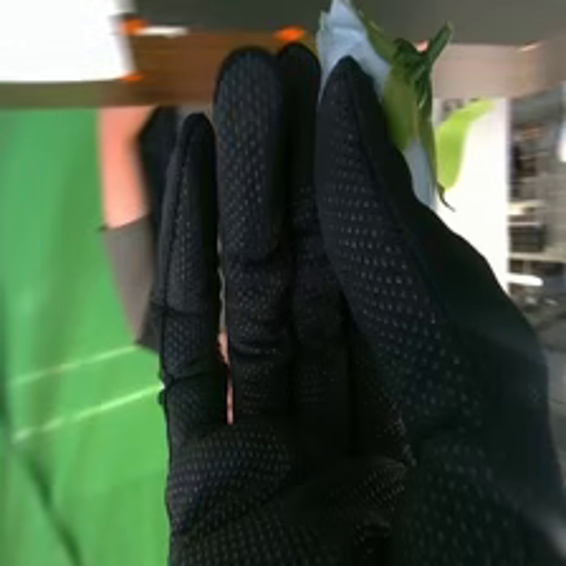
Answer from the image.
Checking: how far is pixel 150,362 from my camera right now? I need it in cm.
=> It's roughly 117.5 cm from the lens.
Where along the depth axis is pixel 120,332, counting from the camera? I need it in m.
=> 1.132 m or so.
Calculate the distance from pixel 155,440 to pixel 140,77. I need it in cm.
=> ~115.5 cm
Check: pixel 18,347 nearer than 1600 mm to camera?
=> Yes.
